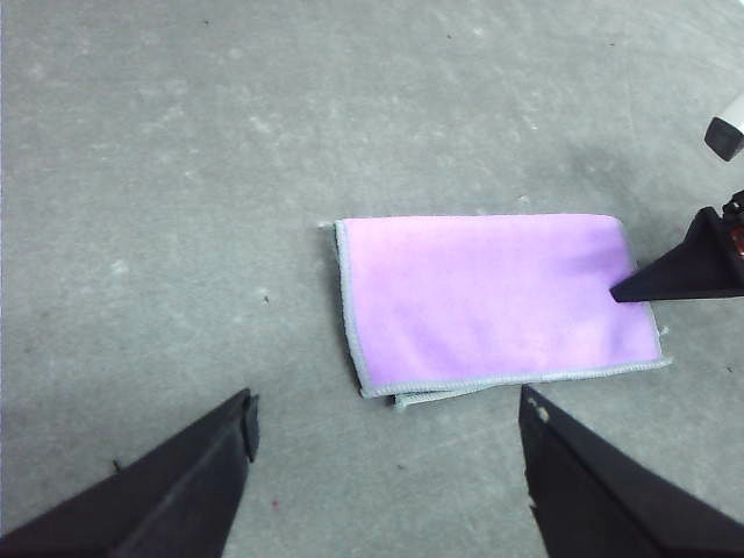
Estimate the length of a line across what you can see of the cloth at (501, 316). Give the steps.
Physical span ~ 12.1 cm
Opposite edges: (486, 216), (512, 383)
Apparent span = sqrt((512 - 486)**2 + (383 - 216)**2) = 169 px
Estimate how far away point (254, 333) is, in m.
0.302
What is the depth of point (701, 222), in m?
0.370
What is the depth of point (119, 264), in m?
0.296
